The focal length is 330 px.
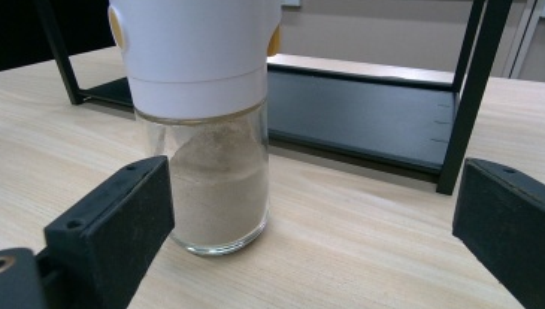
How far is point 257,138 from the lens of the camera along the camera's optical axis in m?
0.174

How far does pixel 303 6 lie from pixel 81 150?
4.850ft

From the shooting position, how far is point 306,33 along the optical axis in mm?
1630

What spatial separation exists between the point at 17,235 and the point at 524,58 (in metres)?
1.614

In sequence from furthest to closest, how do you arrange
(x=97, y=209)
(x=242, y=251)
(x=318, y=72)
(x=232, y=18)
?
(x=318, y=72), (x=242, y=251), (x=232, y=18), (x=97, y=209)

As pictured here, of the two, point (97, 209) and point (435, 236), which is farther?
point (435, 236)

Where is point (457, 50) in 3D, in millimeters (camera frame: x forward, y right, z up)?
(1311, 770, 435)

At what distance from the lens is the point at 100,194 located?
7.3cm

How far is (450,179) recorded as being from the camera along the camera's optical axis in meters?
0.250

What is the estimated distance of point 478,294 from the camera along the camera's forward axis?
177mm

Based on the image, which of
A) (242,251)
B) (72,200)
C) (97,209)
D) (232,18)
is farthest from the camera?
(72,200)

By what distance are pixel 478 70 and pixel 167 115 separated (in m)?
0.197

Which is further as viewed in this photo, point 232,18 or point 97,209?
point 232,18

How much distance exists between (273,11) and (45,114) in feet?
1.235

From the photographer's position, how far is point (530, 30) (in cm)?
118.2

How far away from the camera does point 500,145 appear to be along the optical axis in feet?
1.048

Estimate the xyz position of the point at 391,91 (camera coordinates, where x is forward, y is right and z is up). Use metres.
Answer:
(0.409, 0.153, 0.080)

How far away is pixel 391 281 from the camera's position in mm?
186

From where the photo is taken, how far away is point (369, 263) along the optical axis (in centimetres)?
19.7

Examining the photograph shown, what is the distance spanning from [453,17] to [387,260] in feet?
4.578

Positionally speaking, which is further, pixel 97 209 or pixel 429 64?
pixel 429 64

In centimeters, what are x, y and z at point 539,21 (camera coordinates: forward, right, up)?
(116.4, 99.7, 49.6)

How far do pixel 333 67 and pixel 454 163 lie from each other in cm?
31.2
